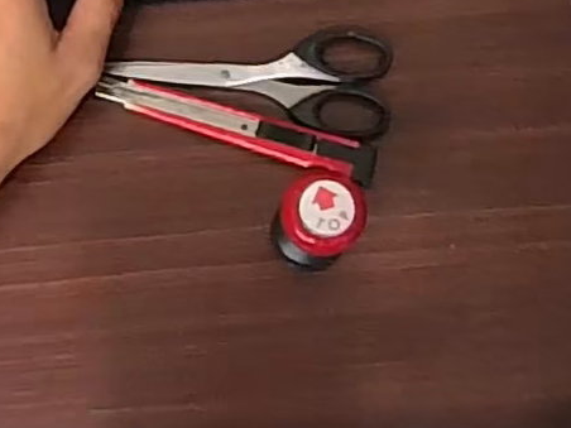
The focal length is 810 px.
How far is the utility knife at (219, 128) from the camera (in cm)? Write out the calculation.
Opposite edges: (95, 88), (375, 169)
True size across the line of sight ≈ 14.7 cm
Size in the image = √((375 − 95)² + (169 − 88)²) = 291 px
Depth = focal length × true size ÷ size in the image = 810 × 14.7 ÷ 291 = 40.9 cm
